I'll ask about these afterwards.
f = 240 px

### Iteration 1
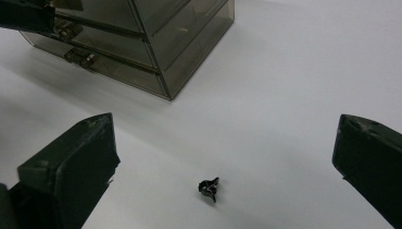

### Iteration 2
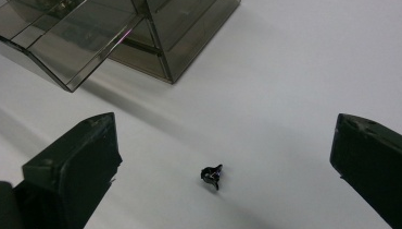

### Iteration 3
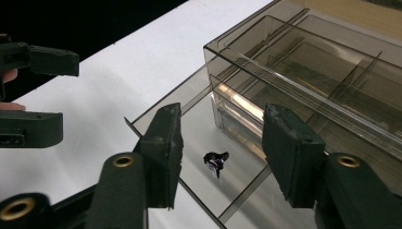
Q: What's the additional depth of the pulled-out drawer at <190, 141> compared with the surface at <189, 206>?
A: 3.7 cm
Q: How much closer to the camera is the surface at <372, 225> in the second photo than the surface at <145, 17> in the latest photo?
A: 40.3 cm
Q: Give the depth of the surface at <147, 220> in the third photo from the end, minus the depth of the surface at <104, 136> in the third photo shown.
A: -10.1 cm
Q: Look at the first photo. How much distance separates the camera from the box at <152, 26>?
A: 16.2 cm
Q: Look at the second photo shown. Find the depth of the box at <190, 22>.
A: 19.2 cm
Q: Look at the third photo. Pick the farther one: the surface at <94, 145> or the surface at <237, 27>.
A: The surface at <94, 145>
